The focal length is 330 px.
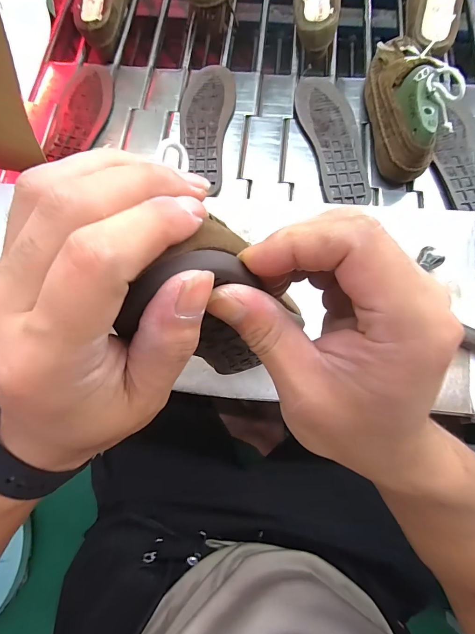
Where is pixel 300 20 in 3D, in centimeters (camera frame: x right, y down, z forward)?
(10.8, -50.6, 56.6)

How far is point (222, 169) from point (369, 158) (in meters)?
0.23

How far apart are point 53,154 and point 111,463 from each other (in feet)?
1.60

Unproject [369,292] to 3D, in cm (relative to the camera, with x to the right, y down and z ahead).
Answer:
(4.6, -0.9, 11.6)

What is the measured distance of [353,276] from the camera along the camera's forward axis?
0.385ft

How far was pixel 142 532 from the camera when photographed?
38.6 centimetres

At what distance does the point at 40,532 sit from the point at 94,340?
1.19 metres

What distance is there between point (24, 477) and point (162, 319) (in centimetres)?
11.2

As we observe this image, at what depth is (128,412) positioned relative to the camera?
0.13m

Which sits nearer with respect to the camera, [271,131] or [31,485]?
[31,485]

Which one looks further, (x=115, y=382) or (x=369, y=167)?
(x=369, y=167)

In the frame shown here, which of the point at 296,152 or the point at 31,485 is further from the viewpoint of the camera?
the point at 296,152

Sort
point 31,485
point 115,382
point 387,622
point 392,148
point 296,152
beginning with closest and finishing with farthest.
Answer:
point 115,382, point 31,485, point 387,622, point 392,148, point 296,152

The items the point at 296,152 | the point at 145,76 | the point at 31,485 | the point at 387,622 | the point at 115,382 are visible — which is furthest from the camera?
the point at 145,76

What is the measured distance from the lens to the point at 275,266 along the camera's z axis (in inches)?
5.16

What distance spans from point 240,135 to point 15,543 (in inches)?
46.88

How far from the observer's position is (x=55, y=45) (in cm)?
60.6

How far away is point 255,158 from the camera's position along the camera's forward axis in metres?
0.52

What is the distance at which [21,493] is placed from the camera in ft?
0.50

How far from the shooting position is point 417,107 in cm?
43.7

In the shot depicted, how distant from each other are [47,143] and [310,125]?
1.390 ft

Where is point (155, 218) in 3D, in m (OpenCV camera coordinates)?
(-0.026, -0.032, 0.105)

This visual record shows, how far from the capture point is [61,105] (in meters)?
0.54
